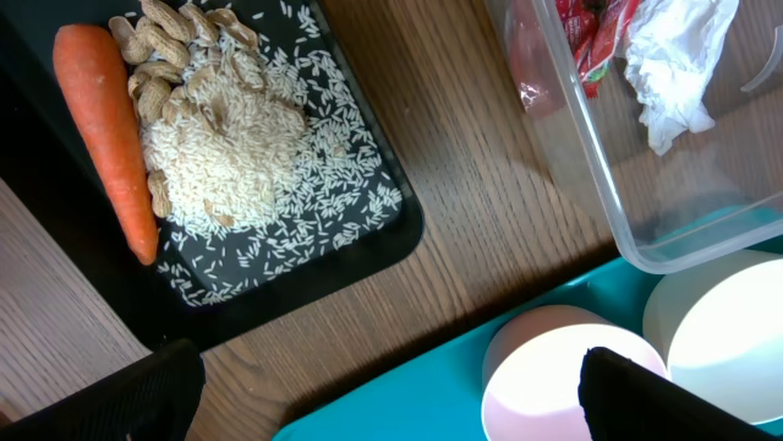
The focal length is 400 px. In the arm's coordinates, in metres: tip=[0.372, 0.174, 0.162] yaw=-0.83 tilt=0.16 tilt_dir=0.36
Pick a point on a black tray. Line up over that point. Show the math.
Black tray: at (47, 170)
Spot straight below the gripper: (376, 196)
Error right in the picture ≈ -0.188 m
Error up in the picture ≈ 0.020 m
Picture right, in the arm's axes = (cos(yaw), sin(yaw)) = (cos(-0.83), sin(-0.83)) = (0.675, -0.738)
Picture up, in the arm's axes = (-sin(yaw), cos(yaw)) = (0.738, 0.675)
Move = error right · picture right + error up · picture up = -0.188 · (0.675, -0.738) + 0.020 · (0.738, 0.675) = (-0.112, 0.152) m
New position = tip + move = (0.372, 0.174) + (-0.112, 0.152) = (0.260, 0.326) m
Distance to move = √((-0.112)² + 0.152²) = 0.189 m
Lined up to begin with (within 0.02 m)? 0.189 ≥ 0.02, so no
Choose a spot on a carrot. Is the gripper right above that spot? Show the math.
Carrot: at (91, 72)
Spot straight below the gripper: (376, 196)
Error right in the picture ≈ -0.143 m
Error up in the picture ≈ 0.071 m
Picture right, in the arm's axes = (cos(yaw), sin(yaw)) = (cos(-0.83), sin(-0.83)) = (0.675, -0.738)
Picture up, in the arm's axes = (-sin(yaw), cos(yaw)) = (0.738, 0.675)
Move = error right · picture right + error up · picture up = -0.143 · (0.675, -0.738) + 0.071 · (0.738, 0.675) = (-0.044, 0.153) m
New position = tip + move = (0.372, 0.174) + (-0.044, 0.153) = (0.328, 0.327) m
Distance to move = √((-0.044)² + 0.153²) = 0.159 m
Lined up (within 0.02 m)? 0.159 ≥ 0.02, so no
